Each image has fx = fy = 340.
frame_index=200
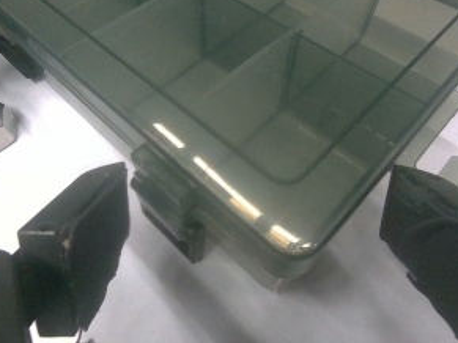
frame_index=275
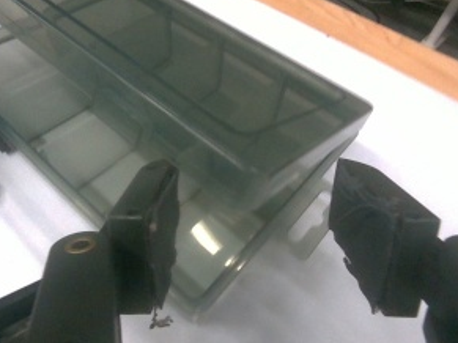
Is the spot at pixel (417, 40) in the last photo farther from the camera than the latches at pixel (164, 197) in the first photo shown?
Yes.
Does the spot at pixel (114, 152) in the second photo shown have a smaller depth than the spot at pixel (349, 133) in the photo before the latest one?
No.
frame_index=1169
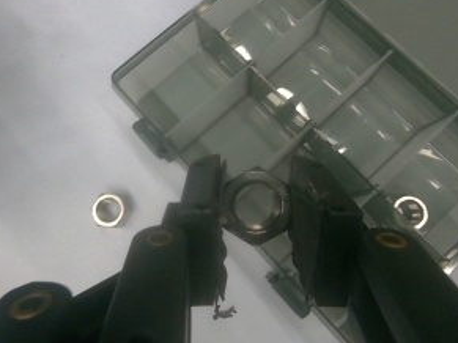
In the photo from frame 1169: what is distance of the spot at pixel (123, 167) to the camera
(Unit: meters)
Roughly 0.22m.
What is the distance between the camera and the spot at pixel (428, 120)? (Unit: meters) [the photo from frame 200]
Roughly 0.10m.
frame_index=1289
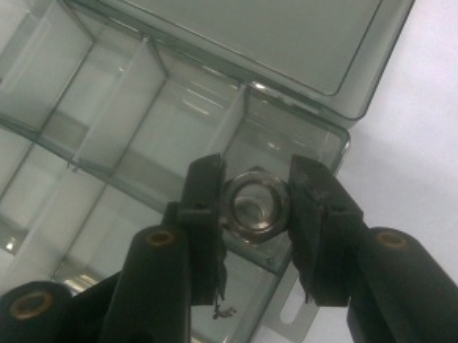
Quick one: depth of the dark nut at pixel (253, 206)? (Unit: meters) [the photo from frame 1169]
Roughly 0.09m.
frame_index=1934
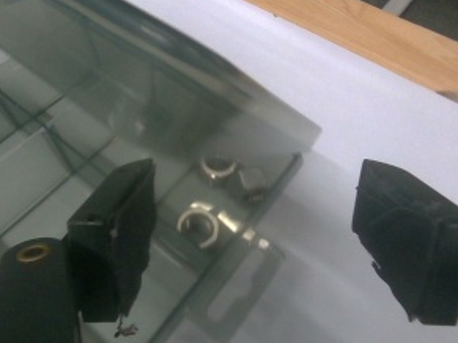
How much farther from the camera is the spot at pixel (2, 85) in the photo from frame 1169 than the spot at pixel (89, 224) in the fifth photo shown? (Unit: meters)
0.17m.
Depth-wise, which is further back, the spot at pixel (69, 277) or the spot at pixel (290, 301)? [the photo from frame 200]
The spot at pixel (290, 301).
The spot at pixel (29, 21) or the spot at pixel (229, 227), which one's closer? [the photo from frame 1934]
The spot at pixel (229, 227).
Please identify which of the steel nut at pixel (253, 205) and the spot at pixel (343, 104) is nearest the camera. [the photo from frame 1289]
The steel nut at pixel (253, 205).
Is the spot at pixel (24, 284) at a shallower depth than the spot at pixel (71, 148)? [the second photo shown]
Yes.
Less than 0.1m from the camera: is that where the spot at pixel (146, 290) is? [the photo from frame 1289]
Yes.
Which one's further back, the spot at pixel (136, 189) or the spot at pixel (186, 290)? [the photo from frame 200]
The spot at pixel (186, 290).
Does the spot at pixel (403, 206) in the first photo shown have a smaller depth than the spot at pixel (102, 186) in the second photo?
Yes.
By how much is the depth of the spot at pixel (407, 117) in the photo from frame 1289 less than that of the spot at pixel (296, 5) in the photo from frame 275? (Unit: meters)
0.19m.
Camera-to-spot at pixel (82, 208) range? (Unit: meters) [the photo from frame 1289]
Roughly 0.17m.
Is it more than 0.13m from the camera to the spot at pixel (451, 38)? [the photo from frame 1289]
Yes.
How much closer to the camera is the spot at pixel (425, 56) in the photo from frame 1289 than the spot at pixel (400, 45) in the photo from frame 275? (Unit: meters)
0.16m.
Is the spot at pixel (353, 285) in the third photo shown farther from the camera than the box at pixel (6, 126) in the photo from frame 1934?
No.
